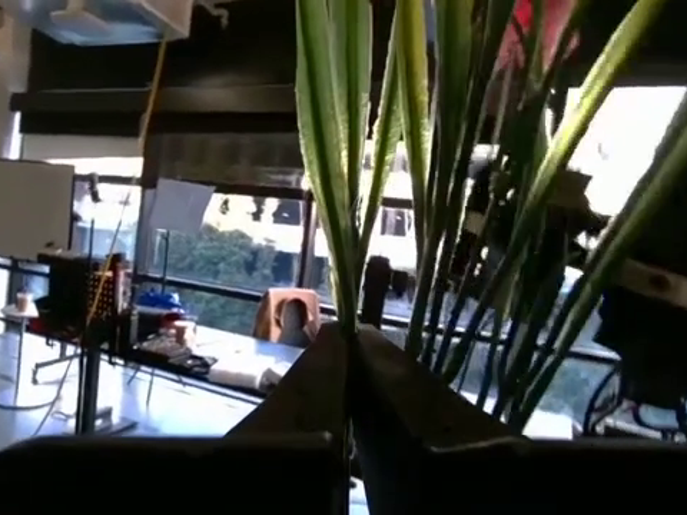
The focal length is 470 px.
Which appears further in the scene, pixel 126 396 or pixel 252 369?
pixel 126 396

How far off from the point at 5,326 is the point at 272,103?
135.06 inches

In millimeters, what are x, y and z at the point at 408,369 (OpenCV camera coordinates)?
(11, 19, 77)

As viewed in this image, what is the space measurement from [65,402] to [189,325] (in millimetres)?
1685

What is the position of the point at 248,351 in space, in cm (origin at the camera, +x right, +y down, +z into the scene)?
(-50.8, 49.8, 242.6)

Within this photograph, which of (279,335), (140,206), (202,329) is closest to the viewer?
(202,329)

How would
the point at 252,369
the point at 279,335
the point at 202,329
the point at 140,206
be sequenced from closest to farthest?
the point at 252,369, the point at 202,329, the point at 279,335, the point at 140,206

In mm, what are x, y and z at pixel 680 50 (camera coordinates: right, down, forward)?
(1850, -1139, 2691)

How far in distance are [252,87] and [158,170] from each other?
112.4 centimetres

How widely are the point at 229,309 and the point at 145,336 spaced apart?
1.376m

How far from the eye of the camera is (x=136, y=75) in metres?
3.775

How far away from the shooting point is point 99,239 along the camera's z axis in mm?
3960

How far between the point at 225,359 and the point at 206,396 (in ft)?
6.840

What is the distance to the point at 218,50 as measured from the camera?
11.609 ft

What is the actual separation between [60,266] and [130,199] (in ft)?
5.861

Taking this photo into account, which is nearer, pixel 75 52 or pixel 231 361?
pixel 231 361

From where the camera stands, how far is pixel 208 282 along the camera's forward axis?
3800 mm

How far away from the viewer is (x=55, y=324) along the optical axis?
2.220 meters

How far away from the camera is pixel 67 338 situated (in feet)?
7.151

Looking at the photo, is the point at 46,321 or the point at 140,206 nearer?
the point at 46,321

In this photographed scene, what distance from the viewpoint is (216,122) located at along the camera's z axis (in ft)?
12.049

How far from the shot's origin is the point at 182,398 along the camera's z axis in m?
3.860

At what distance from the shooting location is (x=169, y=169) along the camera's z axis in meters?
3.856
